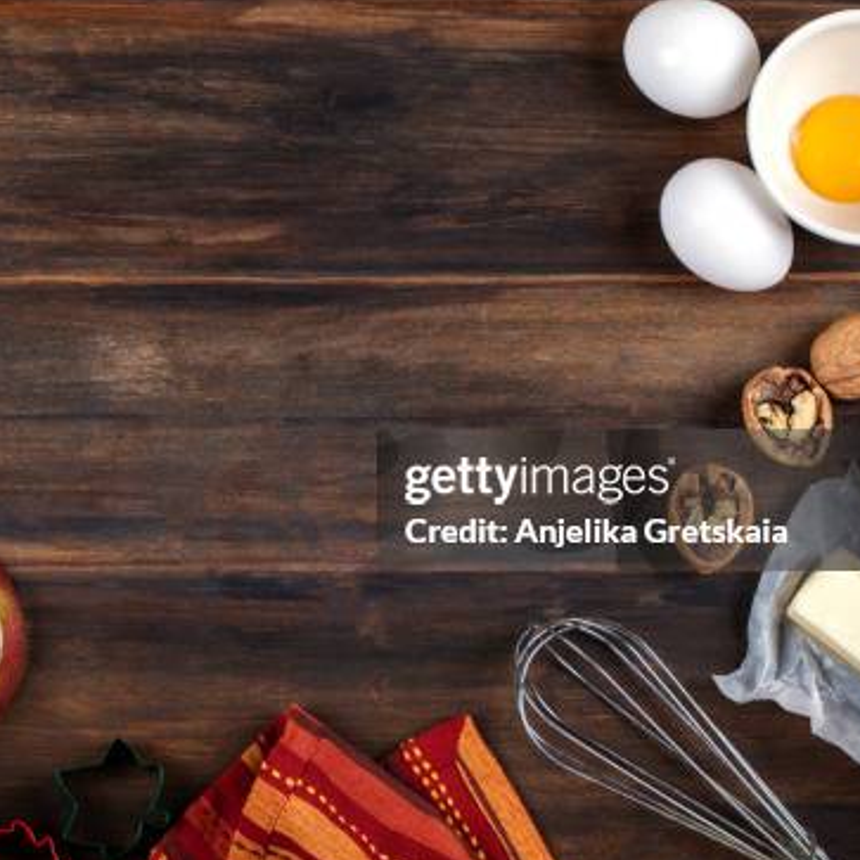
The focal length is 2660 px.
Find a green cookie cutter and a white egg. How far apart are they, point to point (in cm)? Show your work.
Green cookie cutter: at (143, 823), depth ~ 110.2 cm
White egg: at (692, 58), depth ~ 108.8 cm
Difference in the image plane ~ 38.8 cm
Depth difference = 110.2 - 108.8 = 1.4 cm
Distance = sqrt(difference in the image plane**2 + depth difference**2) = sqrt(38.8**2 + 1.4**2) = 38.8 cm
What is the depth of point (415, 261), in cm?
113.3
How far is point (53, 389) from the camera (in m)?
1.128
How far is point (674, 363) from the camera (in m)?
1.131
